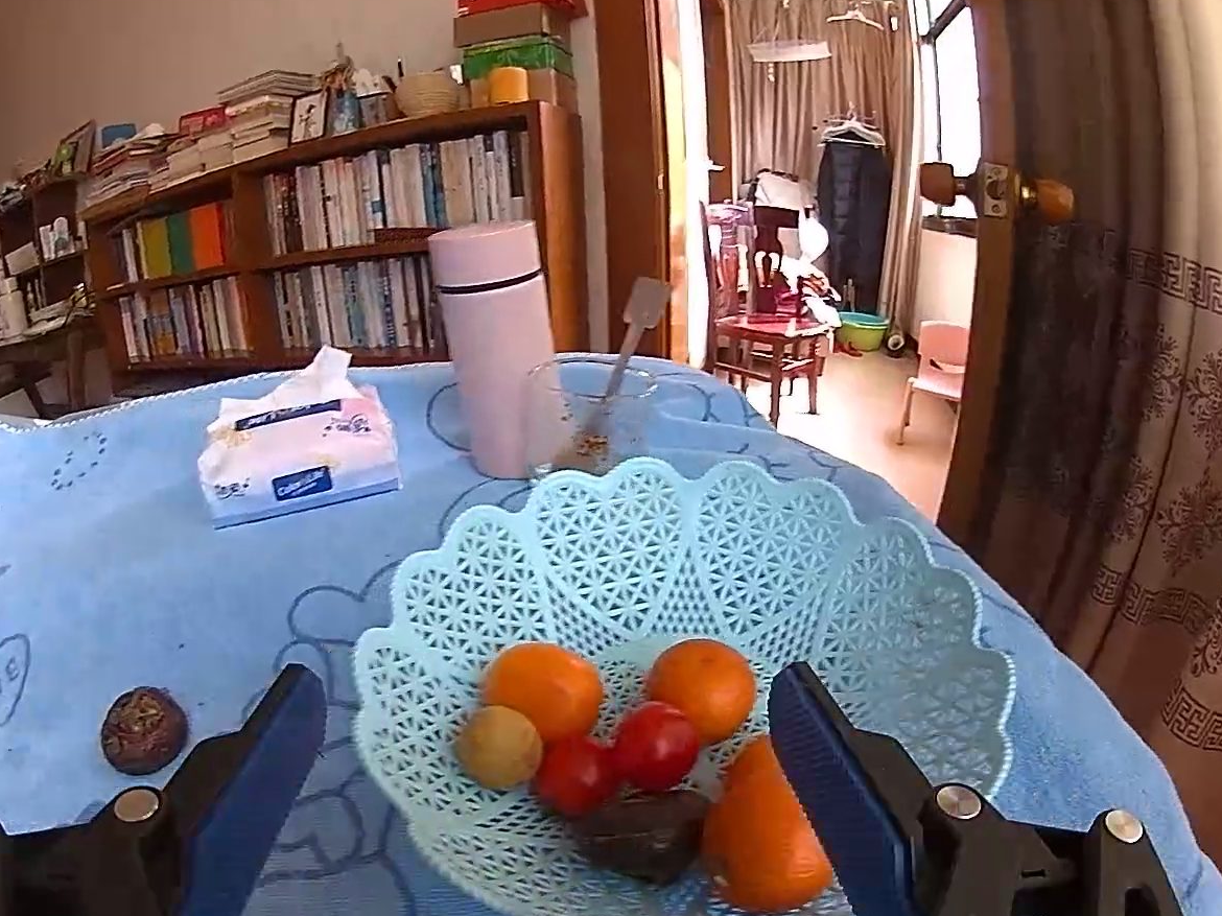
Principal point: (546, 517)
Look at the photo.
- What is the 3D position of the pink flask relative to the camera, given as x, y, z in inches with axes x right, y up, z forward?
= [-1.2, 5.2, 13.5]
